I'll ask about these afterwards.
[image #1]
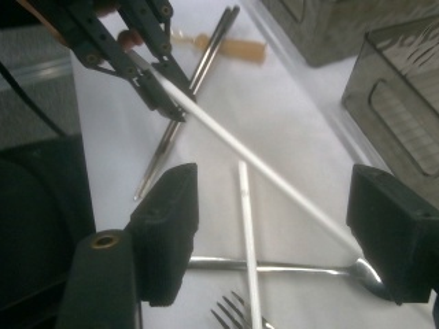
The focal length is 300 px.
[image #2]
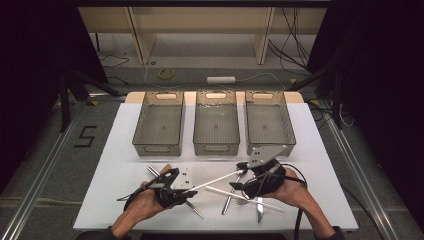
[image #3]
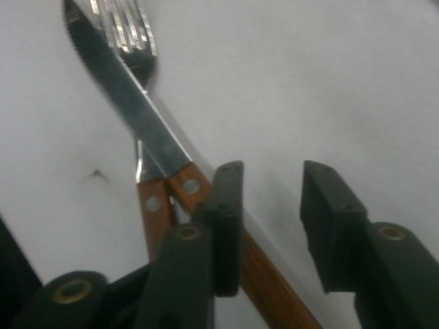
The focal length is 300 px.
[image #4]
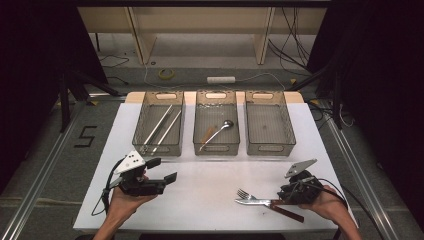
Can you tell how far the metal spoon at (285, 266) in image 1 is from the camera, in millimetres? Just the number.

212

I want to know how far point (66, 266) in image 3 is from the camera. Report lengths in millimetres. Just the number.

134

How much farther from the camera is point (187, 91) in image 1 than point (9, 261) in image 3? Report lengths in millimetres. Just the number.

67

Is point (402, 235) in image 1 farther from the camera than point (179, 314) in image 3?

yes

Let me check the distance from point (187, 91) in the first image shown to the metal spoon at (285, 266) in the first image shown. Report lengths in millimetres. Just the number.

145

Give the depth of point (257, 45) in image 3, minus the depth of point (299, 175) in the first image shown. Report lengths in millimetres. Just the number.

-109

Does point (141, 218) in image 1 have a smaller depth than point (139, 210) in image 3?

yes

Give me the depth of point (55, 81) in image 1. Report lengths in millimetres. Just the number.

1219

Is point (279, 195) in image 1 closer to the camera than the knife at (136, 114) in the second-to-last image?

no

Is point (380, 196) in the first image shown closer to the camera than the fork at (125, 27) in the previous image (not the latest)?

yes

